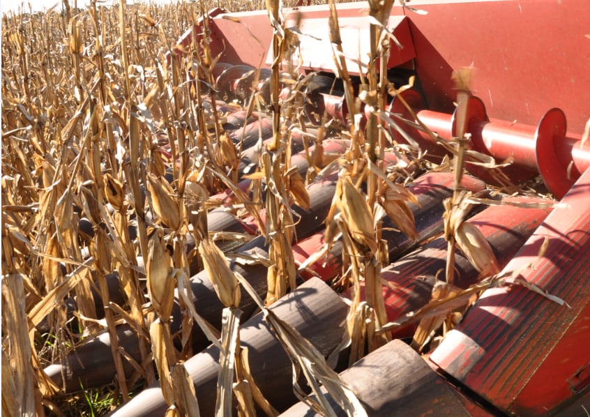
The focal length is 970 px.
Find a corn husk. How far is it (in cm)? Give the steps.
Position in the image: (160, 276)
Edge pixels: (155, 233), (164, 321)
Size in the image = sqrt((164 - 155)^2 + (321 - 233)^2) = 88 px
Actual size: about 25.0 cm
Depth = focal length * actual size / size in the image = 970 * 25.0 / 88 = 275.6 cm
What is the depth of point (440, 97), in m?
4.614
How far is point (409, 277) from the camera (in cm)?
319.7
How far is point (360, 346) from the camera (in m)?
2.955
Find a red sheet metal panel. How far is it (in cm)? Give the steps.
Position in the image: (351, 44)
Edge pixels: (269, 51), (411, 41)
Size in the image = sqrt((411 - 269)^2 + (51 - 41)^2) = 142 px
Actual size: about 69.1 cm
Depth = focal length * actual size / size in the image = 970 * 69.1 / 142 = 472.0 cm
